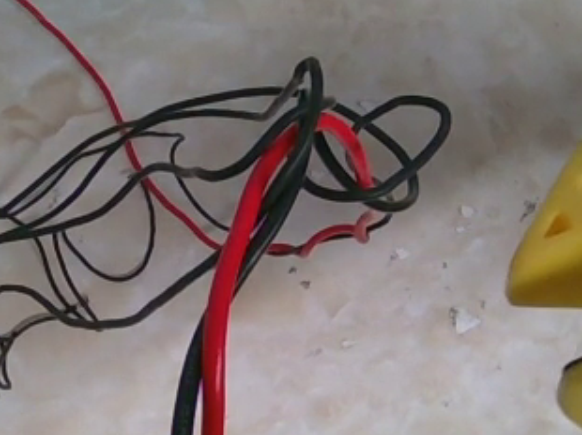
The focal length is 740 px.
| viewer distance to the surface at column 301, row 381 | 319 millimeters |
| camera range to the surface at column 536, row 62 | 444 millimeters |
| depth to the surface at column 92, row 430 | 276 millimeters |
| measured depth of the surface at column 2, row 51 | 311 millimeters |
| depth of the surface at column 38, row 0 | 326 millimeters |
